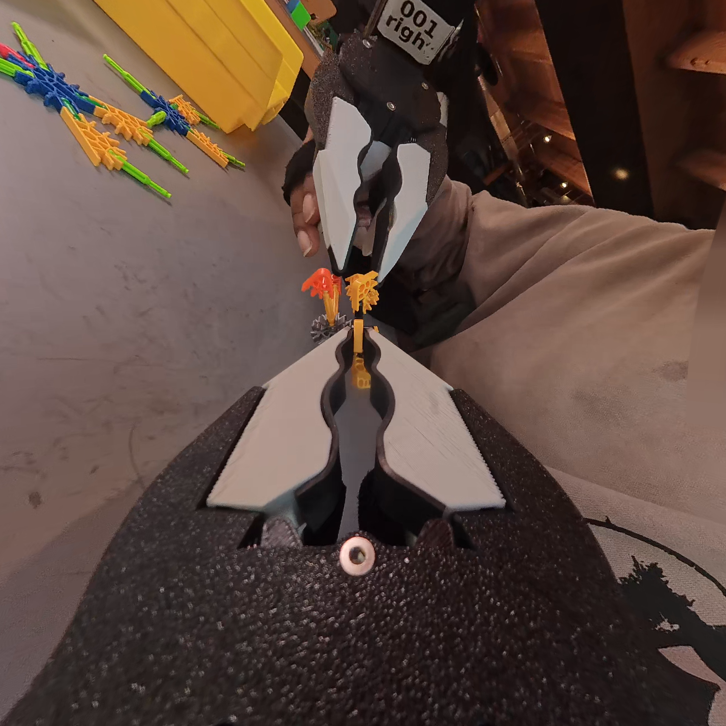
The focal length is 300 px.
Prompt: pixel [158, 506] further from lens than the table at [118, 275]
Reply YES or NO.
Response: NO

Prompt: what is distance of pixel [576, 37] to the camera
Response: roughly 302.4 cm

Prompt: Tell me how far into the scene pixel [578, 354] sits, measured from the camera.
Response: roughly 27.1 cm

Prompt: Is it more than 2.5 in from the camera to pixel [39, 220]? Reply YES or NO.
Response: YES

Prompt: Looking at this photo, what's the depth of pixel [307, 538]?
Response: roughly 16.3 cm

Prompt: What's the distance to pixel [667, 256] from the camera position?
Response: roughly 28.2 cm

